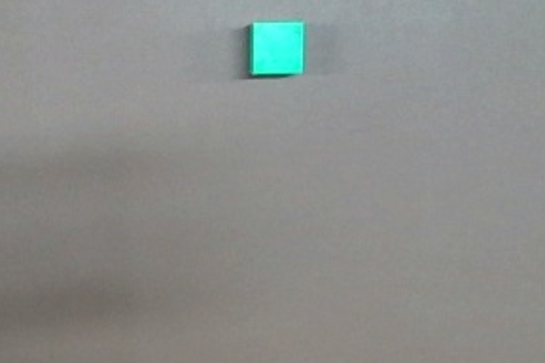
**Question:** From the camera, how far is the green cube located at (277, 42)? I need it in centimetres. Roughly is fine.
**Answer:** About 51 centimetres.

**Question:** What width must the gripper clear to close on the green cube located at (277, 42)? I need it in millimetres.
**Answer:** About 36 millimetres.

